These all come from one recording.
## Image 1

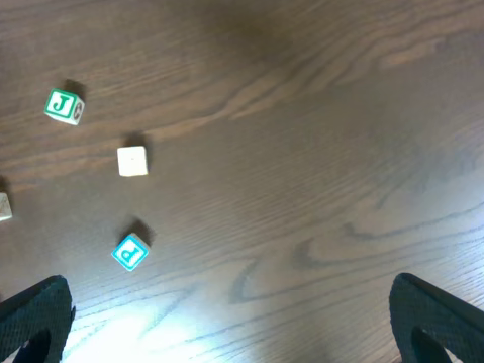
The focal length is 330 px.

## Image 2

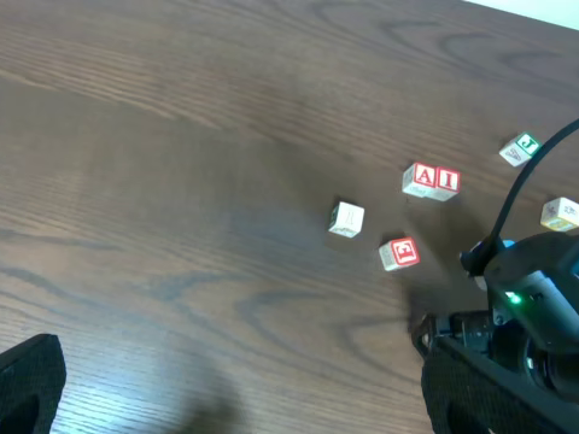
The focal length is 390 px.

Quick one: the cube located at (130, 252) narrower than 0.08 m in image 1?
Yes

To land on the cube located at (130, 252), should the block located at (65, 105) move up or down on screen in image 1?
Down

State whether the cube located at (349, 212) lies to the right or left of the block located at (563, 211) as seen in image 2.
Left

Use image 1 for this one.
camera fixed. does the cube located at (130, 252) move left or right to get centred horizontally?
Right

